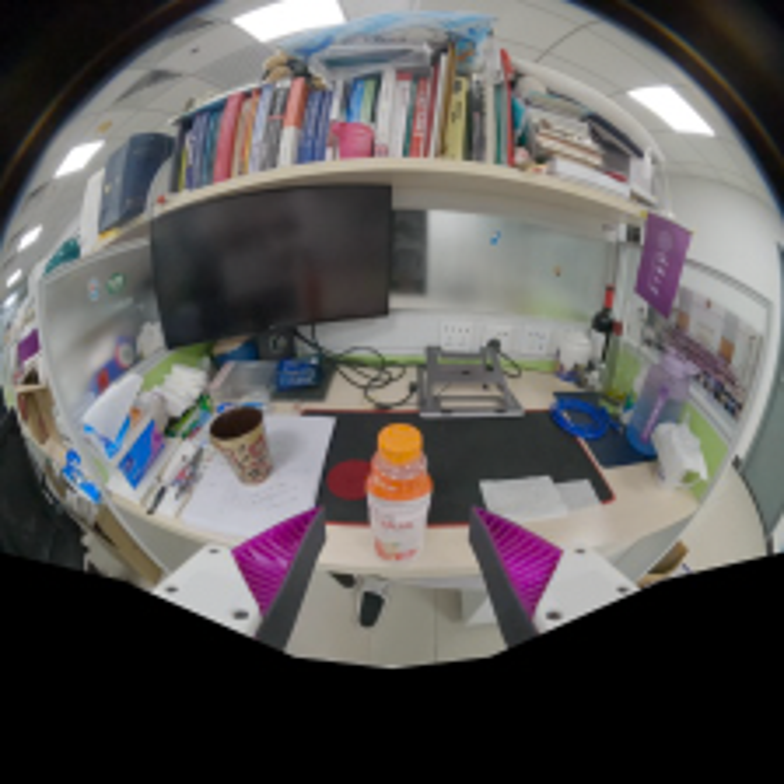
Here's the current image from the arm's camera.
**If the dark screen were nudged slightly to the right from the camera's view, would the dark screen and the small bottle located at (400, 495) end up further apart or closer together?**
closer together

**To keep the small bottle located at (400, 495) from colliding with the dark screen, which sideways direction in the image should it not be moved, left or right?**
left

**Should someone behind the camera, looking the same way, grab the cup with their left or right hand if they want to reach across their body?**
right

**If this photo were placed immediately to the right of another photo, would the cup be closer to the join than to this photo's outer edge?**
yes

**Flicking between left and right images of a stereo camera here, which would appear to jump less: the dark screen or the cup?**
the dark screen

